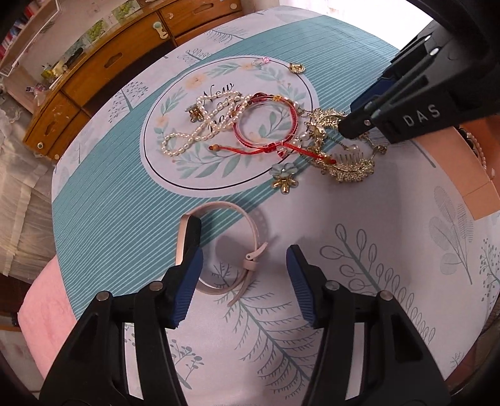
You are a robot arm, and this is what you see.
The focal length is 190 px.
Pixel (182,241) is 24mm above the table.
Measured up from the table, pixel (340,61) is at 0mm.
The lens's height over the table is 138mm.
